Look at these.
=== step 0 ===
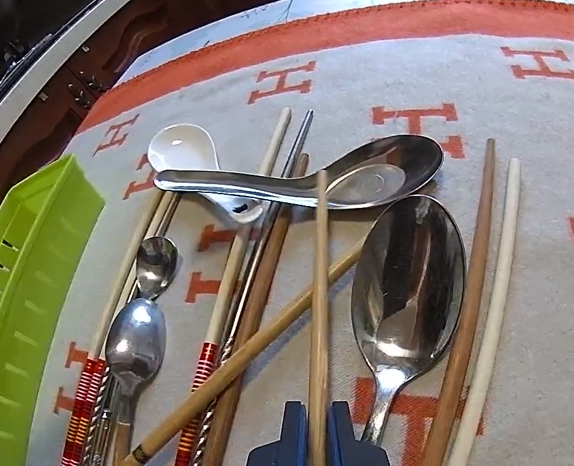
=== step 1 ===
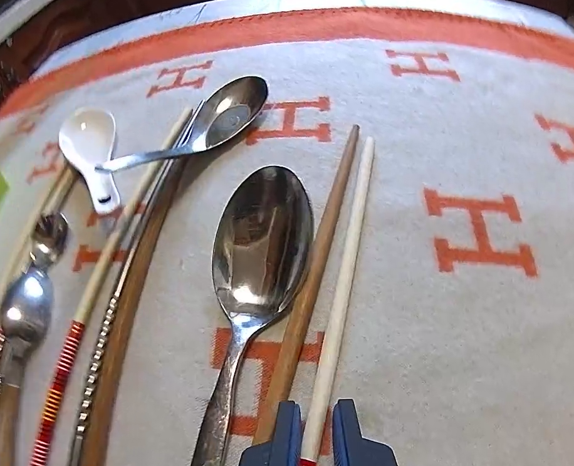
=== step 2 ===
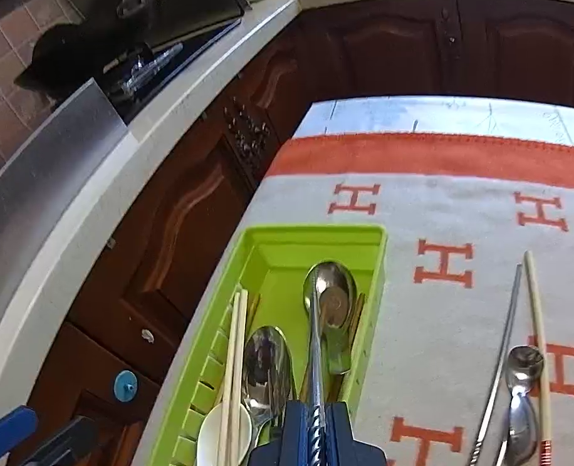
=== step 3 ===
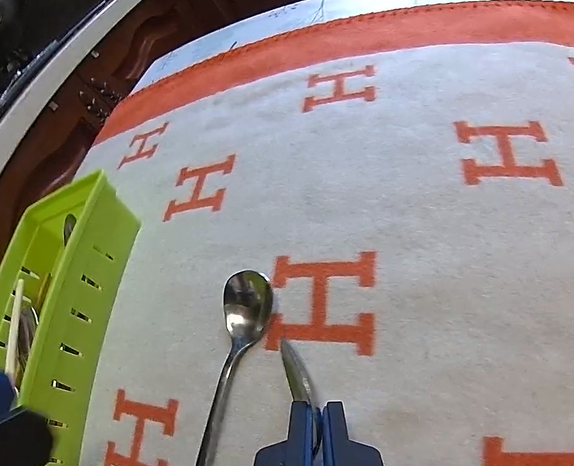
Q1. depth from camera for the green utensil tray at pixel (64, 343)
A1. 178 millimeters

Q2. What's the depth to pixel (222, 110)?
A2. 285 millimeters

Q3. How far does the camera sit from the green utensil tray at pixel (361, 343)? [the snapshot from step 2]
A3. 214 millimeters

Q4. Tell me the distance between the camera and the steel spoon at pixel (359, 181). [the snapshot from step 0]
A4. 177 millimeters

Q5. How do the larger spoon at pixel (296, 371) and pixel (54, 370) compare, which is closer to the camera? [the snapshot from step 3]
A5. the larger spoon at pixel (296, 371)

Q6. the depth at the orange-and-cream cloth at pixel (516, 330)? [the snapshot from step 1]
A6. 126 millimeters

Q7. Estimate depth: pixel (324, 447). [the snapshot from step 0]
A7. 98 millimeters

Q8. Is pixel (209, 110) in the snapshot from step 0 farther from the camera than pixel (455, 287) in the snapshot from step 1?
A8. yes

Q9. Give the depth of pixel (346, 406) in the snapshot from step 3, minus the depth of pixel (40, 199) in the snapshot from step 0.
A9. -165 millimeters

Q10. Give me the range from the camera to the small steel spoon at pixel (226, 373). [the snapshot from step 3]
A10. 153 millimeters

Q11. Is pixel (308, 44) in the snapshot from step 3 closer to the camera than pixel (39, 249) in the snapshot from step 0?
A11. no

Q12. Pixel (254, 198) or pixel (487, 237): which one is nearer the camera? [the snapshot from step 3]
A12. pixel (487, 237)

